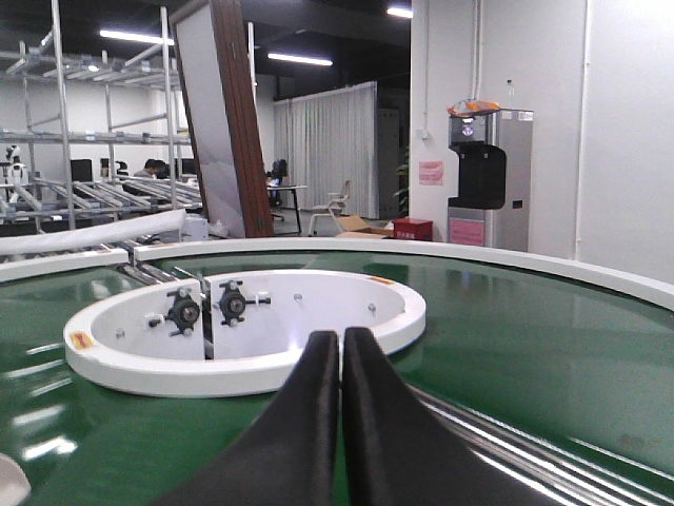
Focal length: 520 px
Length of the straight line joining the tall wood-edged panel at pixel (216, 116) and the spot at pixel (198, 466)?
Close to 183.3 cm.
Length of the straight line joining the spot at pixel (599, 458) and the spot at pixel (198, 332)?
Close to 83.9 cm.
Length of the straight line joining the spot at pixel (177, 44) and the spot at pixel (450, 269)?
Close to 160.2 cm.
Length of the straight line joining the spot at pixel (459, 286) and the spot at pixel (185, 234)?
Close to 123.2 cm.
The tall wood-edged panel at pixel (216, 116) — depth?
The depth is 217.3 cm.
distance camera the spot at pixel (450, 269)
It's about 144.3 cm away.
